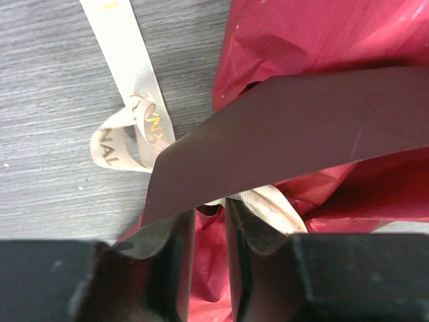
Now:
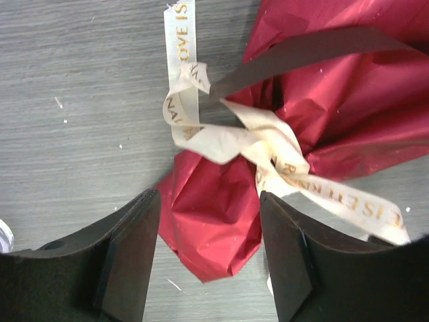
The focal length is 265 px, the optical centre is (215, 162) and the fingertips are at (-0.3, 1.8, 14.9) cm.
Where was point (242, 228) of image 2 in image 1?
[226, 302]
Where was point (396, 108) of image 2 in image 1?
out of view
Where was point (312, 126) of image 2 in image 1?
[316, 189]
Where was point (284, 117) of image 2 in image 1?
[274, 183]
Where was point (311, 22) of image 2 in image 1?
[312, 53]
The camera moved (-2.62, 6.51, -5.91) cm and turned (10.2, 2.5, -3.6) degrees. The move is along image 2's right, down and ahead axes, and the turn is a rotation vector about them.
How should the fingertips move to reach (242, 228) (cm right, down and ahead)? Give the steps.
Same point in image 1: (226, 302)
Lens distortion: small
Corrected for the turn = (226, 302) rotated by (-10.2, -2.5, 3.6) degrees = (204, 369)
Disparity in y = 369 - 228 = 141 px
Pixels from centre = 369 - 162 = 207 px
Depth = (focal length · move down - pixels from centre · move ahead) / disparity = (265 · 6.51 - 207 · (-5.91)) / 141 = (1725.15 - (-1223.37)) / 141 = 2948.52 / 141 = 20.9 cm
Right of the camera = (x - centre x) · depth / focal length = (242 - 215) · 20.9 / 265 = 2.1 cm
Down from the camera = (y - centre y) · depth / focal length = (228 - 162) · 20.9 / 265 = 5.2 cm
Offset = (right, down, depth) - fingertips = (2.1, 5.2, 20.9) - (-0.3, 1.8, 14.9) = (2.4, 3.4, 6.0) cm
Would closing now pinch that exact spot? no
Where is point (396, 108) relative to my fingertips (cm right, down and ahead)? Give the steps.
Same point in image 1: out of view, so can't triangulate
Depth ≈ 17.7 cm
Right of the camera ≈ 12.3 cm
Down from the camera ≈ -3.7 cm
Offset = (right, down, depth) - fingertips = (12.3, -3.7, 17.7) - (-0.3, 1.8, 14.9) = (12.6, -5.5, 2.8) cm
Would closing now pinch that exact spot? no
